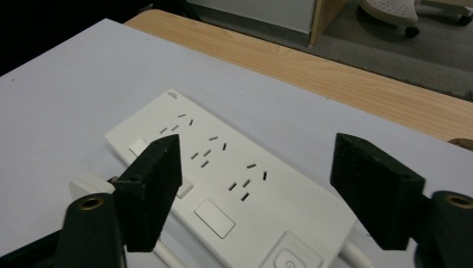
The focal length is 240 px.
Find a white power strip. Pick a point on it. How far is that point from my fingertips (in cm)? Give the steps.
Where the fingertips would meet: pixel (255, 147), depth ≈ 11.2 cm
White power strip: pixel (223, 168), depth ≈ 19.7 cm
Ahead = object depth - fingertip depth = 19.7 - 11.2 = 8.5 cm
Right of the fingertips ≈ -1.9 cm
Down from the fingertips ≈ 2.1 cm
Straight-line distance = sqrt(ahead^2 + right^2 + down^2) = sqrt(8.5^2 + (-1.9)^2 + 2.1^2) = 9.0 cm
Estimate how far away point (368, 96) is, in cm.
29.7
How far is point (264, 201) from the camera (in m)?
0.178
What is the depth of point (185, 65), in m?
0.328
